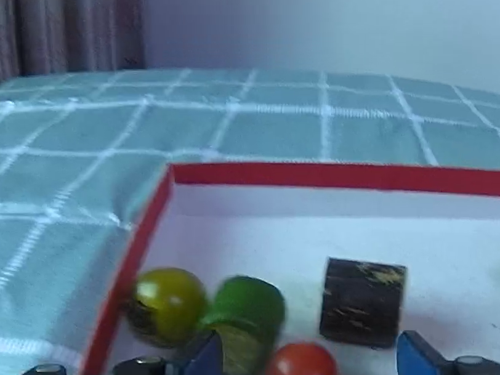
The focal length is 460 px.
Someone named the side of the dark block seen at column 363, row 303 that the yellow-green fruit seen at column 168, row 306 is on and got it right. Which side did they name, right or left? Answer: left
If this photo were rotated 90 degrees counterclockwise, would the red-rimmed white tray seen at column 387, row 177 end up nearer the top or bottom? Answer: top
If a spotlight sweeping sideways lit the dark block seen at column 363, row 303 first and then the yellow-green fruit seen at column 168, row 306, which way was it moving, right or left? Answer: left
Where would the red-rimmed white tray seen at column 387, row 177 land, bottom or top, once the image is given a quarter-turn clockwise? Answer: bottom
